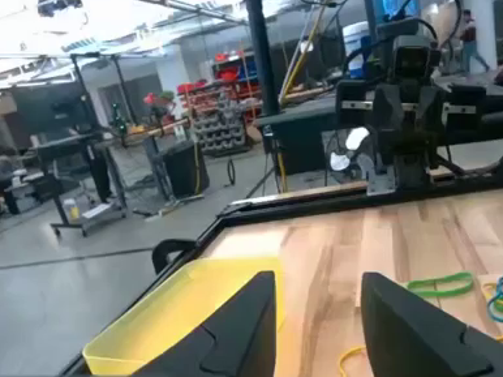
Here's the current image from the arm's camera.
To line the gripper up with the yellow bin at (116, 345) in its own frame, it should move 14.4cm left and 15.8cm down.
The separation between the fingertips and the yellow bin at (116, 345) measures 28.4cm.
